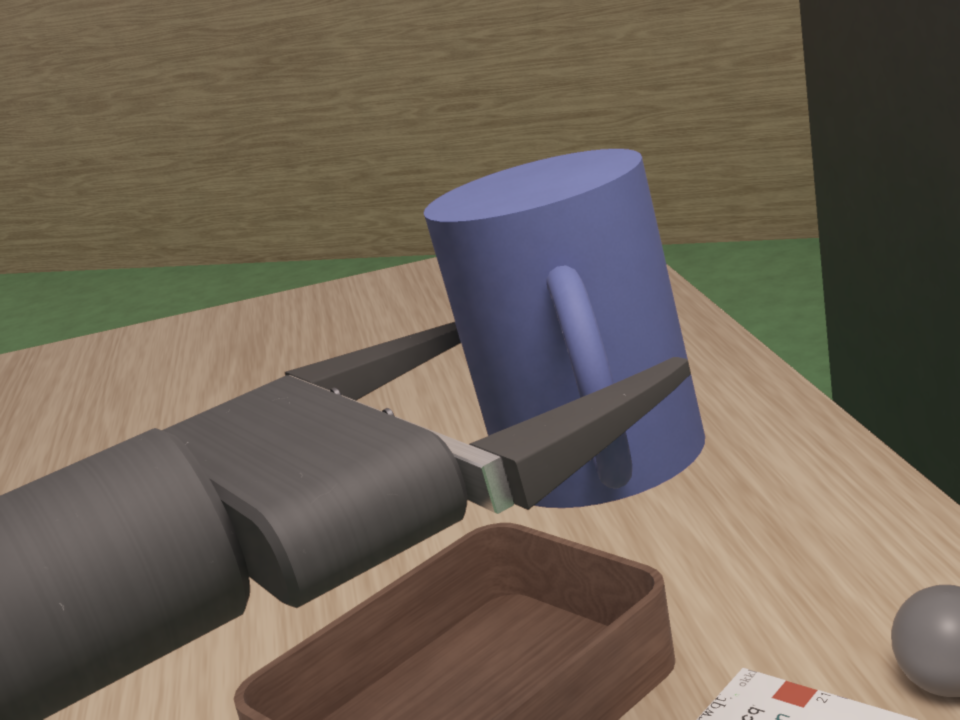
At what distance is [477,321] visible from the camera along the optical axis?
0.387 metres

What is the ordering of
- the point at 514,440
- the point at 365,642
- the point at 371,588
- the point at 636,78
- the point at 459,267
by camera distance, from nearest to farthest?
the point at 514,440 < the point at 459,267 < the point at 365,642 < the point at 371,588 < the point at 636,78

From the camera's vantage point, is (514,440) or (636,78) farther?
(636,78)

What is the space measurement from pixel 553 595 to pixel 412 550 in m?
0.144

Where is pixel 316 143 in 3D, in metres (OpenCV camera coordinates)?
(-0.496, -0.656, 3.836)

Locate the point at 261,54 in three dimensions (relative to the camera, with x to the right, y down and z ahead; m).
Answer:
(-0.654, -0.915, 3.788)

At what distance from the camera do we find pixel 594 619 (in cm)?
77.0

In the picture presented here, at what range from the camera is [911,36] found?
4.297 feet

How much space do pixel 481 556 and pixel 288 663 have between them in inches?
5.98

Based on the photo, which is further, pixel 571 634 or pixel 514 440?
pixel 571 634

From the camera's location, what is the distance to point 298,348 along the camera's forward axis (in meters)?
1.348

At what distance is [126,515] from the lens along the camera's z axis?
1.008ft

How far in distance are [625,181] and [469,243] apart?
0.163 feet

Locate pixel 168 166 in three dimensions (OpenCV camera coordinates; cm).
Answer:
(-100.9, -62.6, 409.6)

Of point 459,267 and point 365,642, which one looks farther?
point 365,642

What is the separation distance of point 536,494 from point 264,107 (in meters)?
3.701

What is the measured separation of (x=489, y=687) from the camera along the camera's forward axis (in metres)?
0.727

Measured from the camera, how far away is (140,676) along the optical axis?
2.653 ft

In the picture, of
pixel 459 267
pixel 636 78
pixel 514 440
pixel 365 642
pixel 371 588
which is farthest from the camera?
pixel 636 78

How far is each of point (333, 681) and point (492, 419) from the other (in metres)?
0.375

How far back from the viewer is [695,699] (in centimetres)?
68.9

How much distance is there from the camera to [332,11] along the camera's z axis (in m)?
3.635

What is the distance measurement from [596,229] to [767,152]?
305.4 centimetres
